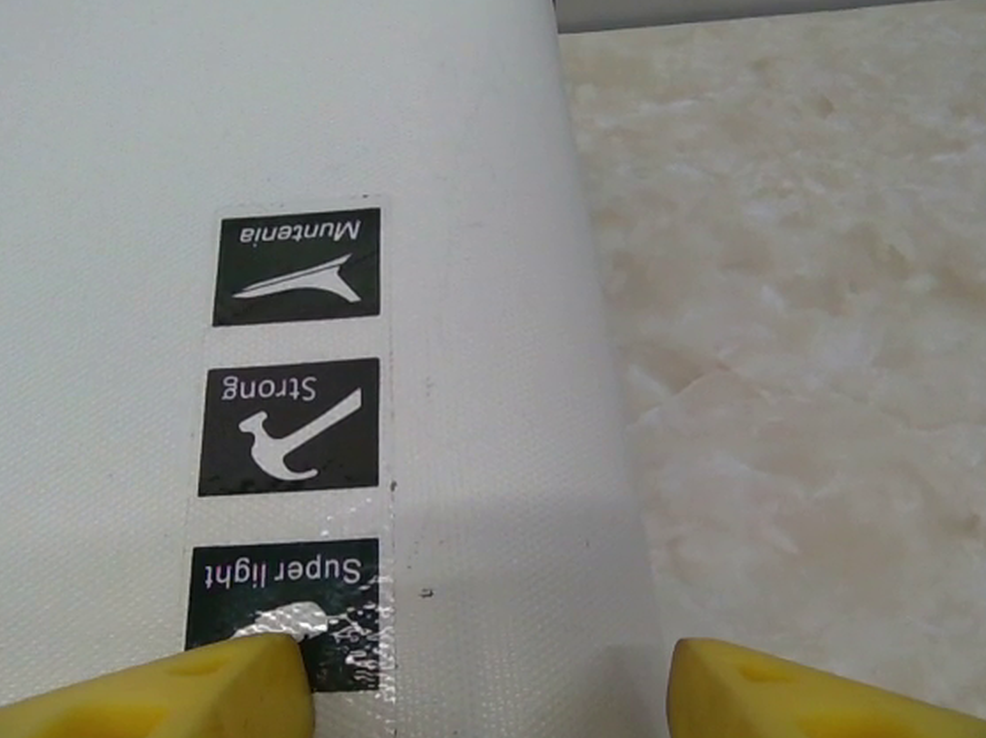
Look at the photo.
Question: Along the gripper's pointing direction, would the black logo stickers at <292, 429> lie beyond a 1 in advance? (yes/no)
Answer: Yes

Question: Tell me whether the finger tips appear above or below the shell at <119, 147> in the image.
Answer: Below

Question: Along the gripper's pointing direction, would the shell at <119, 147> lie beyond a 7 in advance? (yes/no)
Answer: No

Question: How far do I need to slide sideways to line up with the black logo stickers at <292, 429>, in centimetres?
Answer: Left by 3.5 cm

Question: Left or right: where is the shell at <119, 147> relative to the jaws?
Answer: Left

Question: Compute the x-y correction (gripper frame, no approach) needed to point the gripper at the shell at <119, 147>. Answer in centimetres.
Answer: Left by 8.3 cm and up by 5.8 cm

